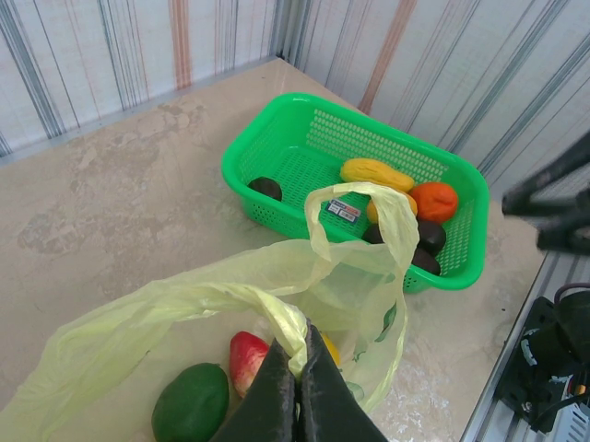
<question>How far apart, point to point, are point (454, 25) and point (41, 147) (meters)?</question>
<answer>About 0.74 m</answer>
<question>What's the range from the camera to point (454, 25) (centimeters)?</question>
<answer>About 65 cm</answer>
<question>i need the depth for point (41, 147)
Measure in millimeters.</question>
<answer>About 577 mm</answer>
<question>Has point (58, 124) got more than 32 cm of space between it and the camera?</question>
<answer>Yep</answer>
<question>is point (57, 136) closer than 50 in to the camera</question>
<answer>Yep</answer>
